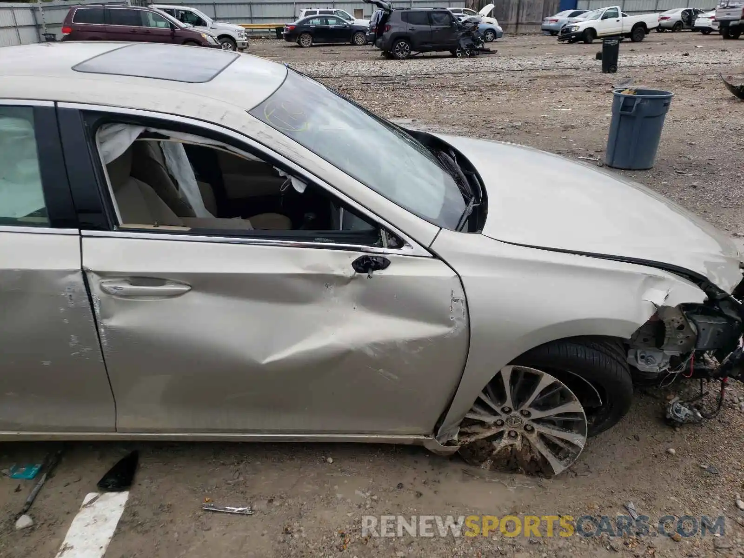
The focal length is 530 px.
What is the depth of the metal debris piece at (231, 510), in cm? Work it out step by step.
Opposite edges: (201, 507), (254, 512)
Physical size: about 22.5 cm
Size in pixels = sqrt((254 - 201)^2 + (512 - 507)^2) = 53 px
Distance from the camera = focal length * physical size / size in pixels = 530 * 22.5 / 53 = 225.0 cm
